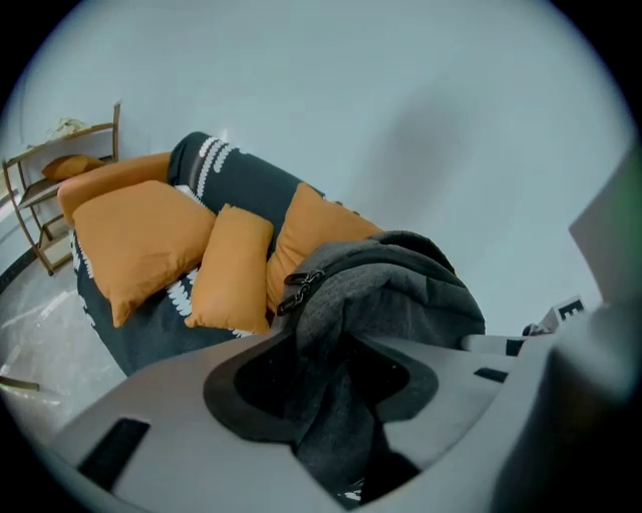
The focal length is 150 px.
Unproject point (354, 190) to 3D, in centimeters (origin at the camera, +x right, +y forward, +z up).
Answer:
(11.1, 46.6, 21.5)

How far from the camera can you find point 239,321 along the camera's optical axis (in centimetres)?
28.5

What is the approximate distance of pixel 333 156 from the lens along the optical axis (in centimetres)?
43.8

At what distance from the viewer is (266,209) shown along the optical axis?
0.486m

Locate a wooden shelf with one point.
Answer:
(50, 191)

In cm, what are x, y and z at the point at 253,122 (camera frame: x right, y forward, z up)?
(-25.7, 43.7, 51.2)

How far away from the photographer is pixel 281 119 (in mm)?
414

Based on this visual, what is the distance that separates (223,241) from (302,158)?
0.373 meters

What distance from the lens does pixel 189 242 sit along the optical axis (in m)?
0.319

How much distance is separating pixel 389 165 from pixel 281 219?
1.265ft

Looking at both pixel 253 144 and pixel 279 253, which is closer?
pixel 279 253

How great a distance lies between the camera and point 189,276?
1.134 feet

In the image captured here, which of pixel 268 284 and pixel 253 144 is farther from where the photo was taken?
pixel 253 144

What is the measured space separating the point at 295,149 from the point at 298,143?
0.023 metres

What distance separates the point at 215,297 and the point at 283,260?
0.191 metres

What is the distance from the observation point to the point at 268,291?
1.270 feet

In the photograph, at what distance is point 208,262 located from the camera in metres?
0.303
